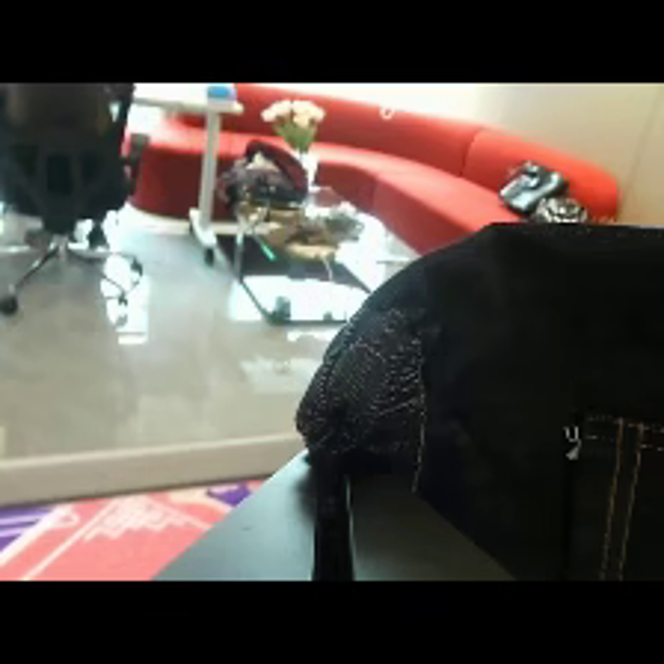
Q: What's the range from the camera to the surface at (140, 309)? Measure in metres.
A: 2.31 metres
Q: What's the range from the camera to the surface at (623, 211)? Measure in metres.
A: 3.25 metres
Q: What's the range from the camera to the surface at (552, 176)? Measure in metres.
A: 3.28 metres
